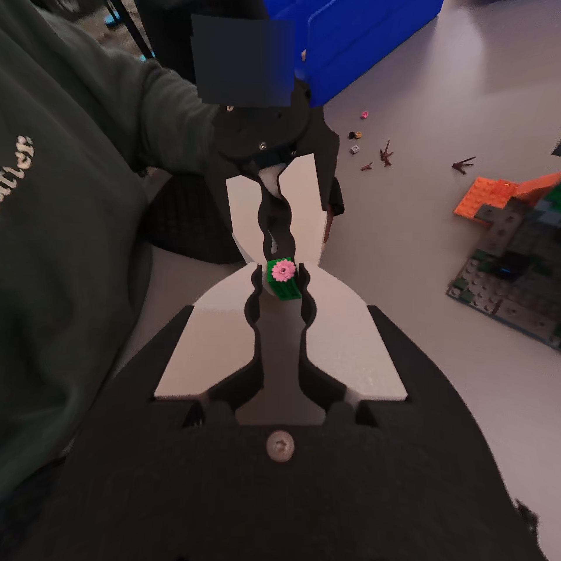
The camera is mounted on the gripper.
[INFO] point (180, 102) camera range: 295 millimeters
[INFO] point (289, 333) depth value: 219 millimeters
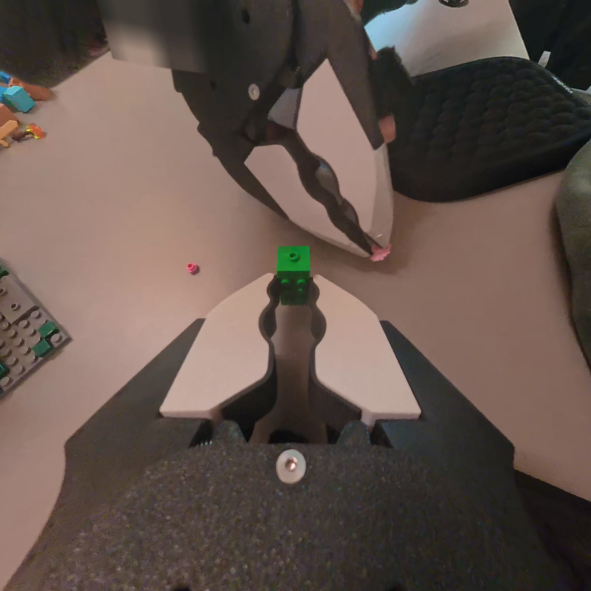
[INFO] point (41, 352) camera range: 147 millimeters
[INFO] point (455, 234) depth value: 180 millimeters
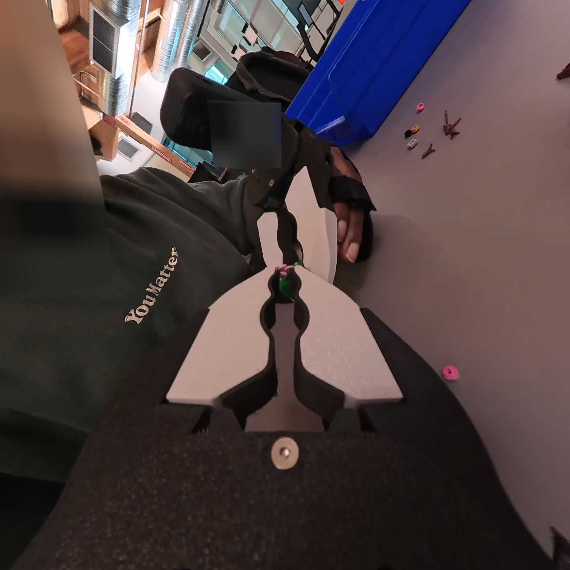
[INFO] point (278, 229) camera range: 191 millimeters
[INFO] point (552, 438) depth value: 94 millimeters
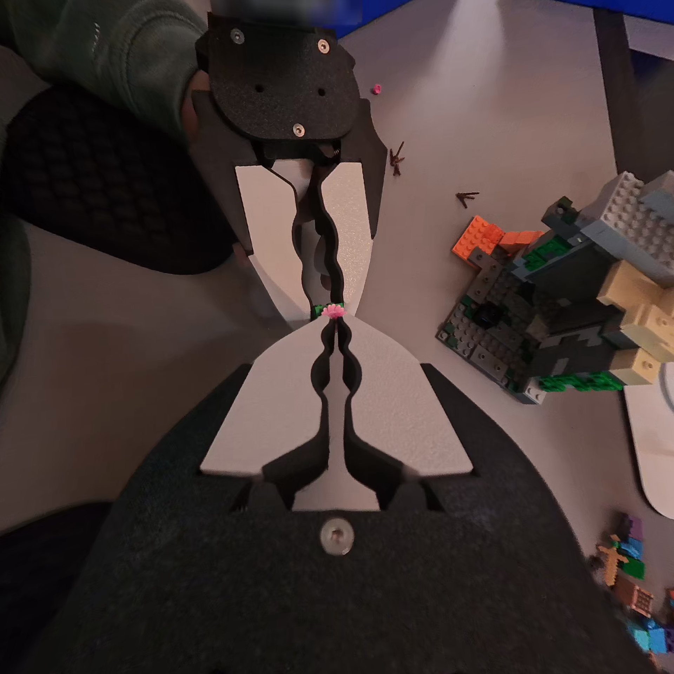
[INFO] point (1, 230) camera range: 200 millimeters
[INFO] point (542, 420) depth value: 245 millimeters
